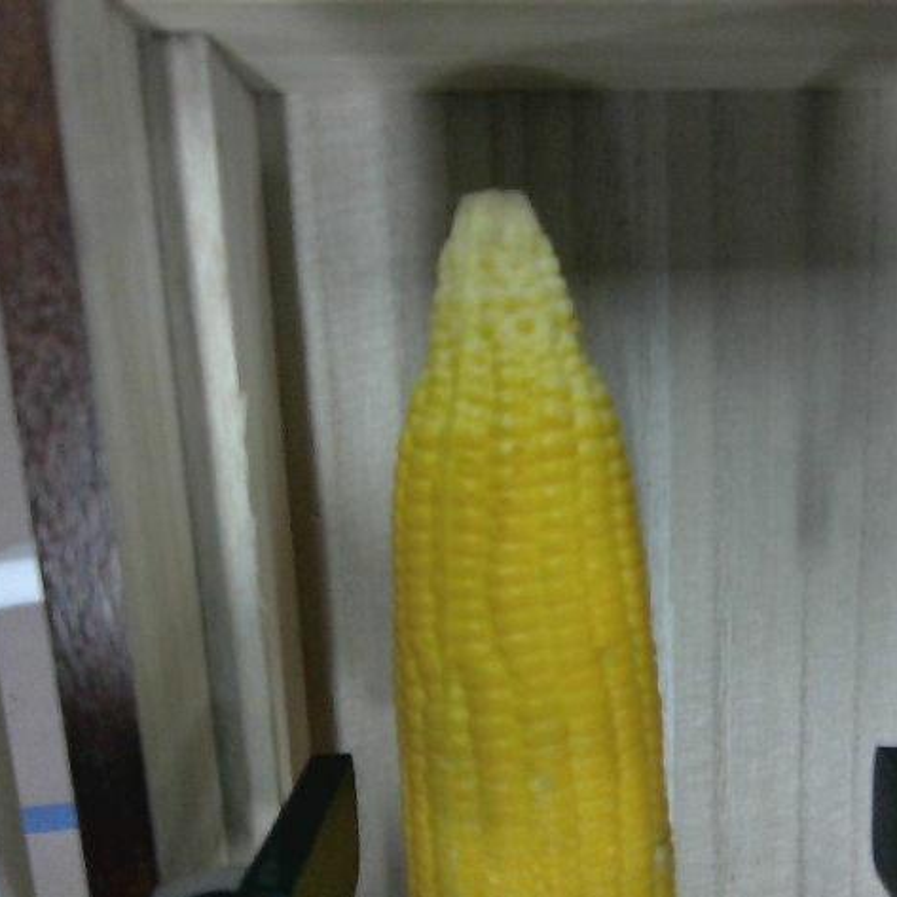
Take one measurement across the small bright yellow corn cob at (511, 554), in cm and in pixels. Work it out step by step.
True size ≈ 4.0 cm
Endpoints: (394, 563), (640, 546)
Size in the image = √((640 − 394)² + (563 − 546)²) = 247 px
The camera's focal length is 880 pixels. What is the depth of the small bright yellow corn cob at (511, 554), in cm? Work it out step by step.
Distance from the camera = focal length × true size / size in the image = 880 × 4.0 / 247 = 14.3 cm
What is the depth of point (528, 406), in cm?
13.8
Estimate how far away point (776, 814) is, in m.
0.21
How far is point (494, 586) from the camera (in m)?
0.14
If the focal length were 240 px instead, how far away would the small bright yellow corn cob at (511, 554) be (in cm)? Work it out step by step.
Distance from the camera = focal length × true size / size in the image = 240 × 4.0 / 247 = 3.9 cm
